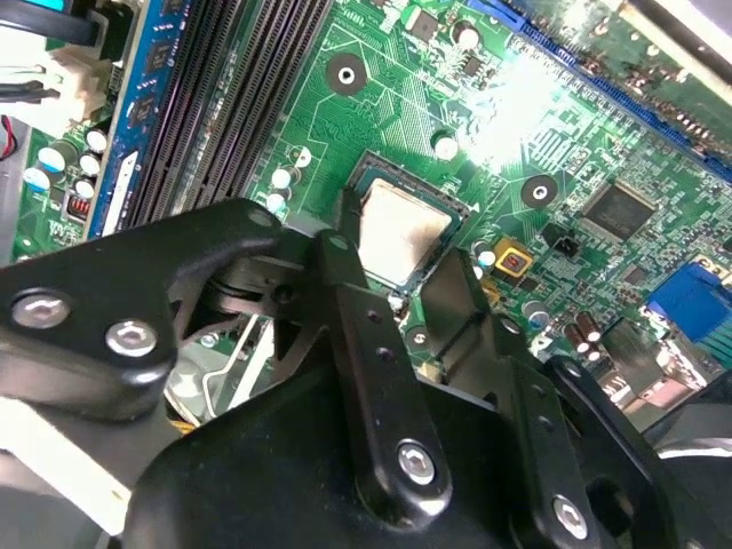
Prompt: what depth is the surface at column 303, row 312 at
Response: 106mm

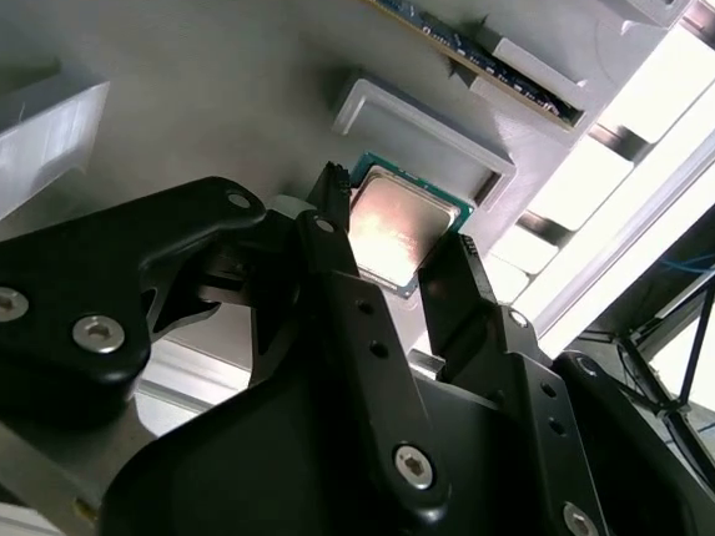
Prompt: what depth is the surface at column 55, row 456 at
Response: 61mm

